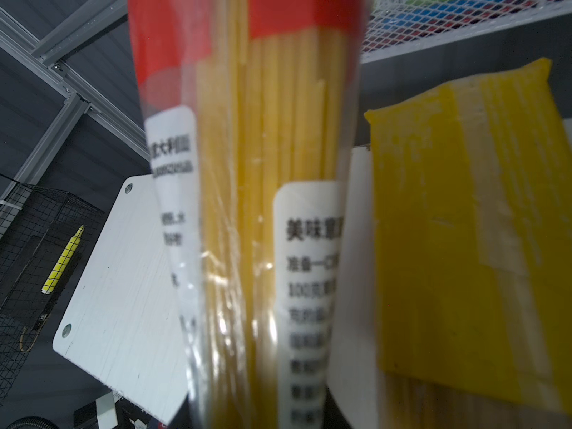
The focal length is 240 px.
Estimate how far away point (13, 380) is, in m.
0.491
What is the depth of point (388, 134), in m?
0.144
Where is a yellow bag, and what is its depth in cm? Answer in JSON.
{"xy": [495, 276], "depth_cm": 9.3}
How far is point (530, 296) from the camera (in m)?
0.087
